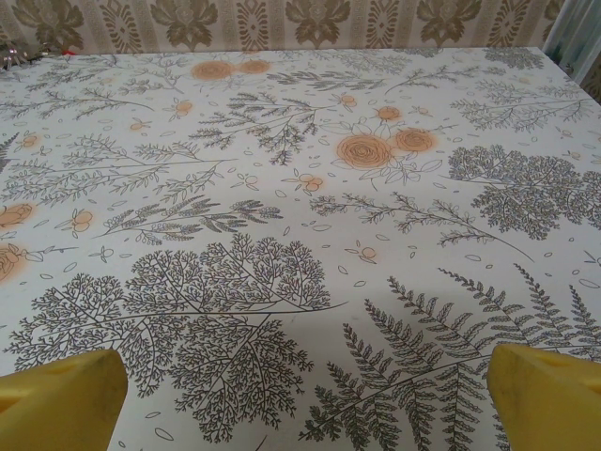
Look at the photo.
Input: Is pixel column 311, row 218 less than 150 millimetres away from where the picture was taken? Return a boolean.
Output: False
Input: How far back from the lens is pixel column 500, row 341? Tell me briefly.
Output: Close to 175 millimetres.
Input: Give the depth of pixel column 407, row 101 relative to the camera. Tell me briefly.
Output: About 316 millimetres.
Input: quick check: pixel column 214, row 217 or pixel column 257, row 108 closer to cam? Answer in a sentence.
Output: Pretty sure it's pixel column 214, row 217.
